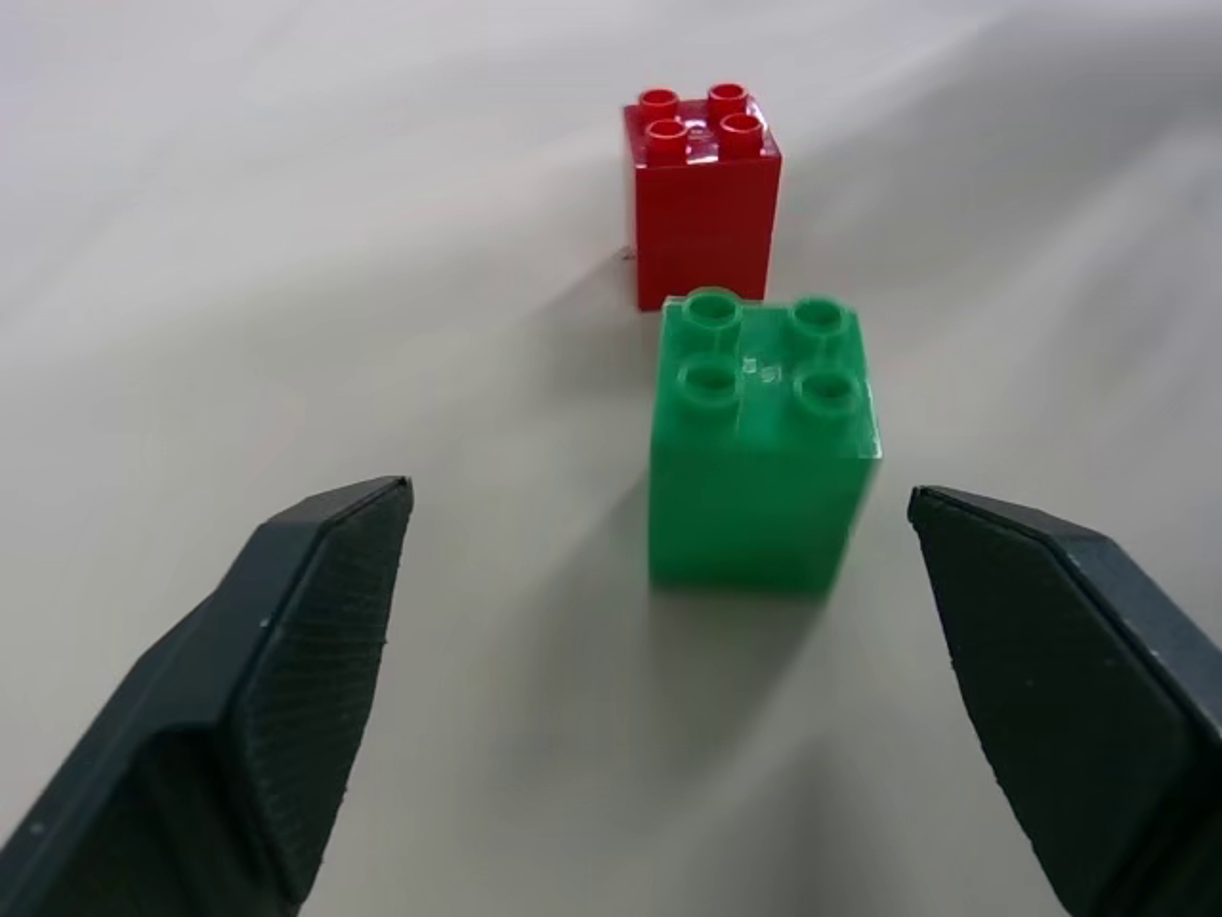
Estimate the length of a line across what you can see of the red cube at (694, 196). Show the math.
Actual size: about 3.3 cm
Edges: (635, 201), (778, 190)
Apparent size = sqrt((778 - 635)^2 + (201 - 190)^2) = 143 px
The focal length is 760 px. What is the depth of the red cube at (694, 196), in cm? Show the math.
Depth = focal length * actual size / apparent size = 760 * 3.3 / 143 = 17.5 cm
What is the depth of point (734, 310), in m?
0.12
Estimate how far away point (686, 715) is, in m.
0.11
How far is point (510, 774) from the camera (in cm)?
10.8
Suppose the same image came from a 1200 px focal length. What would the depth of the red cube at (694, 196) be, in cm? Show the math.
Depth = focal length * actual size / apparent size = 1200 * 3.3 / 143 = 27.7 cm
